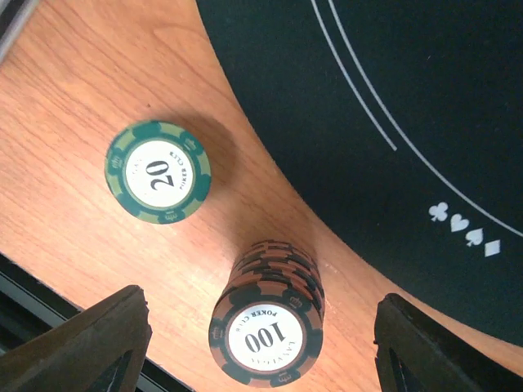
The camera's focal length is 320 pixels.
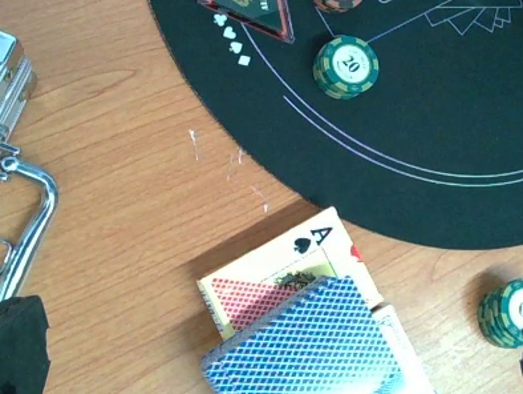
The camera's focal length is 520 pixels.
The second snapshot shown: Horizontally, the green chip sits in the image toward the right.
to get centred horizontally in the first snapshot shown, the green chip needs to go right.
